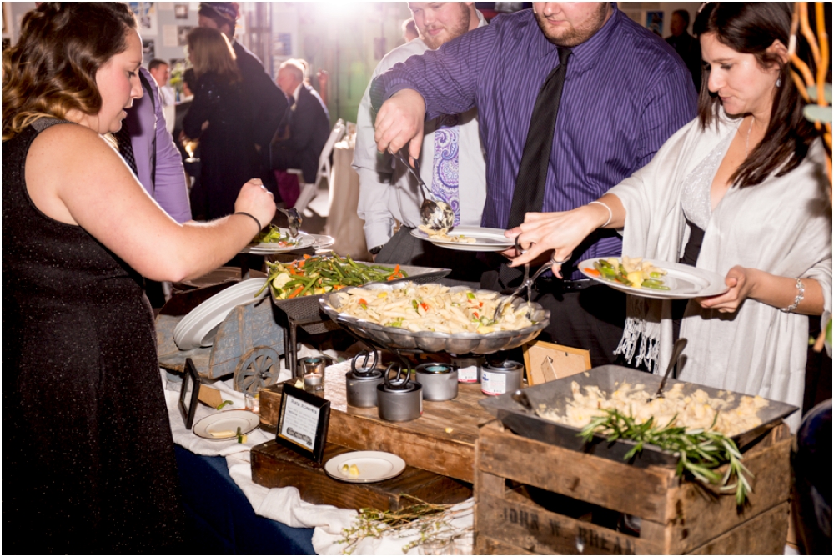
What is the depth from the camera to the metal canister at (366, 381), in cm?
169.7
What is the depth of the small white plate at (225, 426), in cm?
204.1
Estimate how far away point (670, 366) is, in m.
1.340
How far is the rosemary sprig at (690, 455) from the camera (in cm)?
109.4
